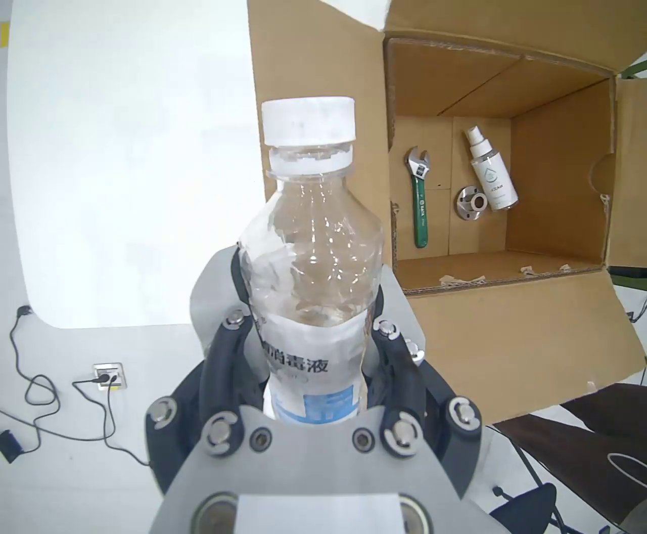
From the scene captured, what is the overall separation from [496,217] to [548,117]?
15.7 centimetres

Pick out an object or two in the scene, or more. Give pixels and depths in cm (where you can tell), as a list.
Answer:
- clear plastic bottle (309, 237)
- floor socket (108, 376): 93.1 cm

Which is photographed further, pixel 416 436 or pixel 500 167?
pixel 500 167

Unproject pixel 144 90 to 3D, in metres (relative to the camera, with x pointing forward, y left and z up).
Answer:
(0.310, 0.232, 0.244)

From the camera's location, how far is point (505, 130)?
1.239 ft

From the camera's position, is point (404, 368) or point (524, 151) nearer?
point (404, 368)

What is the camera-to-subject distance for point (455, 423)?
0.224 ft

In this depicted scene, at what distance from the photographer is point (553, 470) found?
0.635m

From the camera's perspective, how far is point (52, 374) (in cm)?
89.6

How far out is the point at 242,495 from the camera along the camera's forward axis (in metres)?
0.046

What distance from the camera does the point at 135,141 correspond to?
317 millimetres

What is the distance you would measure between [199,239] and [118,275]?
0.128 metres

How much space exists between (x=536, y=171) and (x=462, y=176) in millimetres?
103

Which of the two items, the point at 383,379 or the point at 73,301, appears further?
the point at 73,301

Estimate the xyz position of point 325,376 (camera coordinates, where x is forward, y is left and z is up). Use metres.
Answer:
(0.114, -0.005, -0.050)

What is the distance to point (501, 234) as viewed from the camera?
15.98 inches

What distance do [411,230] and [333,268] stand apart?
34.7 cm

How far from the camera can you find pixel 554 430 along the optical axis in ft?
2.260
